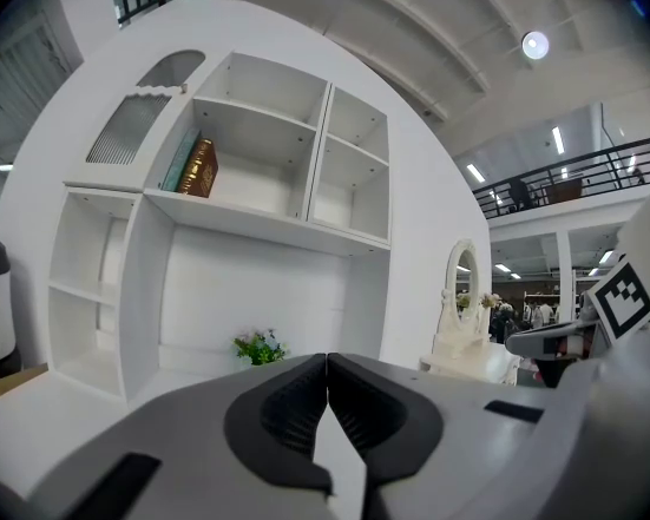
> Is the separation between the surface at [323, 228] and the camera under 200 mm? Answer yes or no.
No.
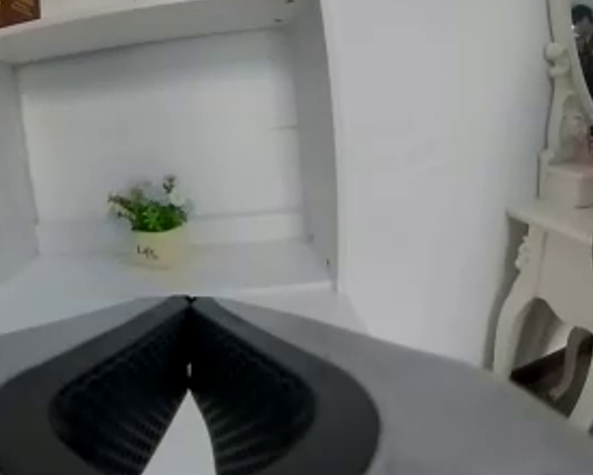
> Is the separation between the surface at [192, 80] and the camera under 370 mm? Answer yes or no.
No.
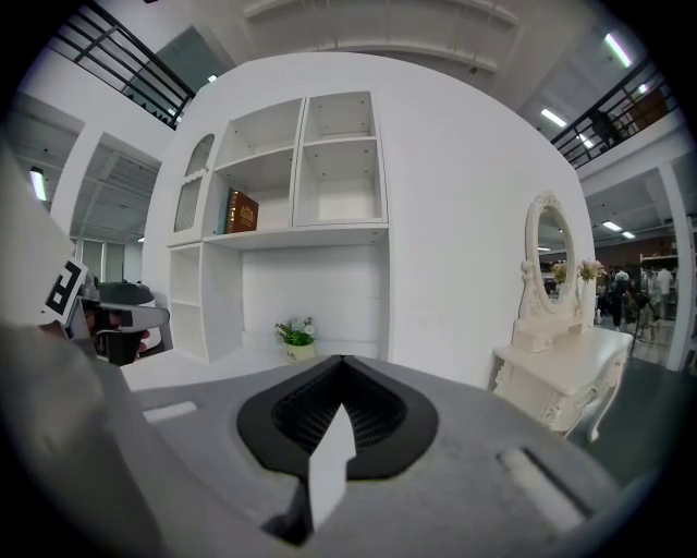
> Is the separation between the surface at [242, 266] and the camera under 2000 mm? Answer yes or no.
Yes.
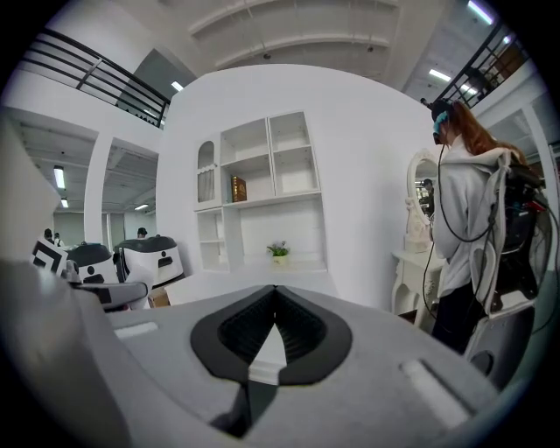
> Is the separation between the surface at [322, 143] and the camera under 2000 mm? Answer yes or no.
Yes.
